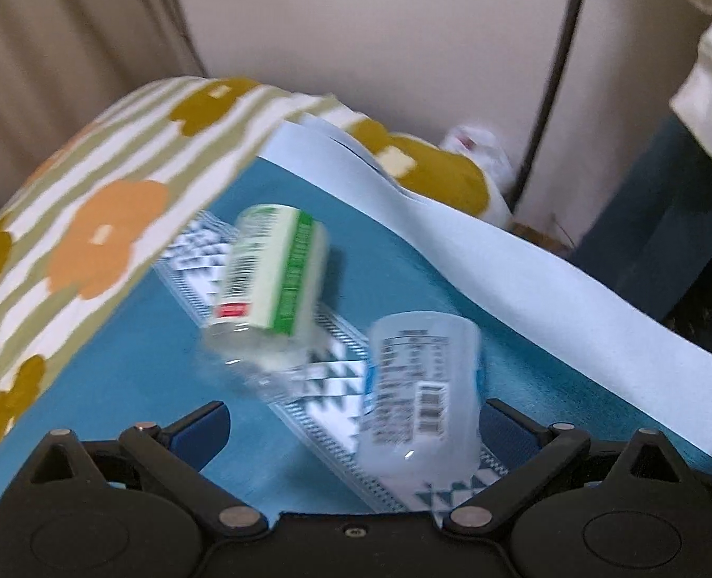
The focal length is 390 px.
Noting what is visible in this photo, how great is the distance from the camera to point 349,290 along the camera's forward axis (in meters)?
0.254

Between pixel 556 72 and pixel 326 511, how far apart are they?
0.458 m

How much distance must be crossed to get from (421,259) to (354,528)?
0.697 feet

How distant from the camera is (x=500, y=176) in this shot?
2.152 ft

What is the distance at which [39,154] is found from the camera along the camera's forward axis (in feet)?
2.890

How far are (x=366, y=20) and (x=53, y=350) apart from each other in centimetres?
80.6

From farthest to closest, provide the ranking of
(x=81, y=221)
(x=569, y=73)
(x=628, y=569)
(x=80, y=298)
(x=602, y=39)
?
(x=81, y=221) > (x=80, y=298) > (x=569, y=73) > (x=602, y=39) > (x=628, y=569)

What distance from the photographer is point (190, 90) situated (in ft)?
2.771

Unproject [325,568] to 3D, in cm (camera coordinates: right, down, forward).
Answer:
(-0.5, 4.1, 4.7)

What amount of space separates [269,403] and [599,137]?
2.116 feet

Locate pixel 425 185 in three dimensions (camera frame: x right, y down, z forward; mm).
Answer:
(83, -123, 452)

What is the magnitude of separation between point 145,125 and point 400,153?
26.80 inches

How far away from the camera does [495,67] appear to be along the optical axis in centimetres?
55.7

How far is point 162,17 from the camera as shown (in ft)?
2.908

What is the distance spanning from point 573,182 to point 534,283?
23.27 inches

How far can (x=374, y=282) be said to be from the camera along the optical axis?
0.836 feet

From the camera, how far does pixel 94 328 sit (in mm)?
497

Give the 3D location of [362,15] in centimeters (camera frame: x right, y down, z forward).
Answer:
(1.2, -53.2, 62.7)

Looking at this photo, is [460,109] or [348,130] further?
[460,109]

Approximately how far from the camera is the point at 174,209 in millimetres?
595

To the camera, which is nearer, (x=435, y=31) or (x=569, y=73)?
(x=569, y=73)

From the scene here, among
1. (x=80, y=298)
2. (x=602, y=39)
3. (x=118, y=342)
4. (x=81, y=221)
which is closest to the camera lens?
(x=118, y=342)

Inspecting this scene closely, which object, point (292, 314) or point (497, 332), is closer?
point (292, 314)
